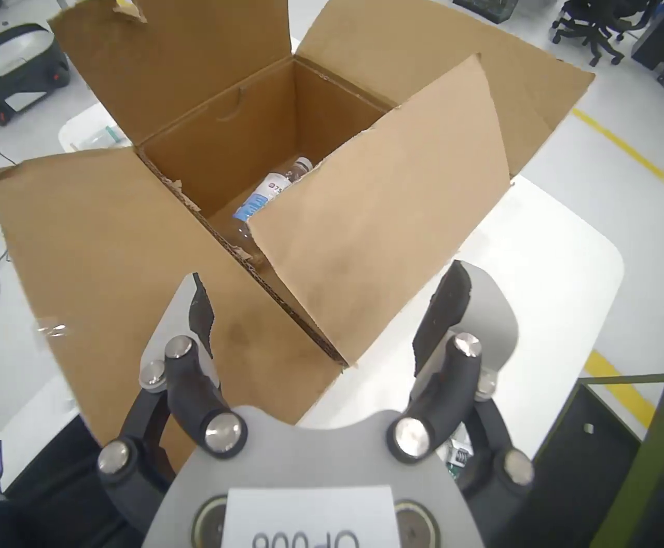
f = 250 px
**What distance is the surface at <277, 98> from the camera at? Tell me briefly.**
The surface at <277, 98> sits 14.4 in from the camera.

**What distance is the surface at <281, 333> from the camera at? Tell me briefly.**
The surface at <281, 333> sits 6.6 in from the camera.

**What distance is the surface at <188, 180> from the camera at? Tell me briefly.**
The surface at <188, 180> sits 13.6 in from the camera.

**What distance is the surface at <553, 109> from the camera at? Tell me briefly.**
The surface at <553, 109> sits 8.3 in from the camera.

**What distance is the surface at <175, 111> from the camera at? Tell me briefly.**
The surface at <175, 111> sits 10.8 in from the camera.

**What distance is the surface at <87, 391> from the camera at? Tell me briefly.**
The surface at <87, 391> sits 4.6 in from the camera.

